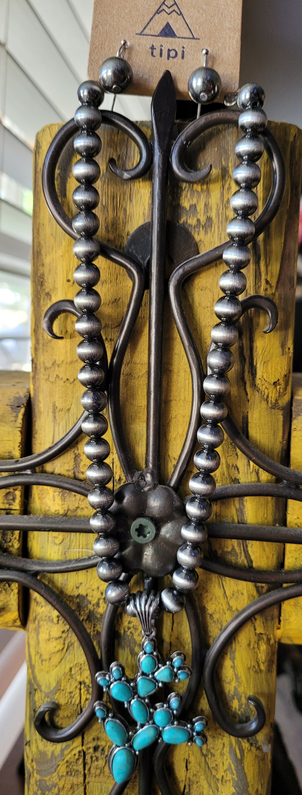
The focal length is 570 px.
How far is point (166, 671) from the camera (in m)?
0.222
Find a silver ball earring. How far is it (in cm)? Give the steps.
Position in the image: (204, 84)
Endpoints: (198, 118), (207, 49)
Span in pixels = sqrt((207 - 198)^2 + (118 - 49)^2) = 70 px
True span ≈ 2.5 cm
Distance from the camera = focal length * true span / span in pixels = 570 * 2.5 / 70 = 20.4 cm
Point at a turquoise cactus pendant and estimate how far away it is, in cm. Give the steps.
Position in the image: (140, 695)
Endpoints: (129, 777), (151, 591)
Span in pixels = sqrt((151 - 129)^2 + (777 - 591)^2) = 187 px
True span ≈ 7.4 cm
Distance from the camera = focal length * true span / span in pixels = 570 * 7.4 / 187 = 22.6 cm
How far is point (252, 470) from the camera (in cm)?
23.4
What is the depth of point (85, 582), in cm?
24.2
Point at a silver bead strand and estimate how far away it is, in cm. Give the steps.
Position in the image: (222, 342)
Endpoints: (178, 608), (258, 87)
Span in pixels = sqrt((258 - 178)^2 + (608 - 87)^2) = 527 px
True span ≈ 19.4 cm
Distance from the camera = focal length * true span / span in pixels = 570 * 19.4 / 527 = 21.0 cm
